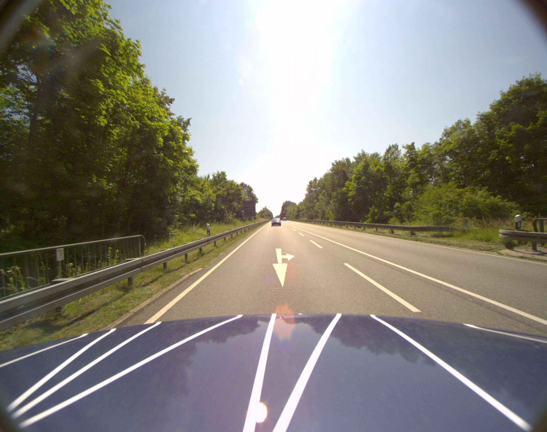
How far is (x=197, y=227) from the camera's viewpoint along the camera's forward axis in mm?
18440

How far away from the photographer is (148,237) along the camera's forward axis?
37.2 feet

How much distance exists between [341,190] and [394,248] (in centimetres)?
2700

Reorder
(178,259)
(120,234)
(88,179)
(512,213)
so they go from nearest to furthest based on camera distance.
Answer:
(178,259) → (88,179) → (120,234) → (512,213)

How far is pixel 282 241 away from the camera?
1316 cm

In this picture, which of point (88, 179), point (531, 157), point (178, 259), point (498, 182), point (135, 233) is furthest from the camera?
point (498, 182)

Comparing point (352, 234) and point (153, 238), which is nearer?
point (153, 238)

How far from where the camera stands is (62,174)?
576 cm

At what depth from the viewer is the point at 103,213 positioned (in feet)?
27.7

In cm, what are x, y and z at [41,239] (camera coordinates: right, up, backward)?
(-783, -72, -644)

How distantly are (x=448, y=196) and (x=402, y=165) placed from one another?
11.9 m

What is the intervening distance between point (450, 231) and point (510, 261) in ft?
16.2

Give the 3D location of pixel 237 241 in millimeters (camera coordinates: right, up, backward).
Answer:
(-2536, -1568, -13126)

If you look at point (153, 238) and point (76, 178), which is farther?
point (153, 238)

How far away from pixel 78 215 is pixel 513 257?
17465 mm

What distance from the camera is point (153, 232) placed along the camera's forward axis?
38.0 feet

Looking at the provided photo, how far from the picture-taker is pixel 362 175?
2688 cm

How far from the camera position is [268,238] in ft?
48.0

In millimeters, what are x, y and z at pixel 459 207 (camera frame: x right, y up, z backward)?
(12579, 760, -13082)

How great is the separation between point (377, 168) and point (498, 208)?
14680mm

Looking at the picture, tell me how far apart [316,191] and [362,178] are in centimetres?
2752

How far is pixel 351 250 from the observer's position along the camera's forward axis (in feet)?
29.8

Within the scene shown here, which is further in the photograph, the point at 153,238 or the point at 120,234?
the point at 153,238
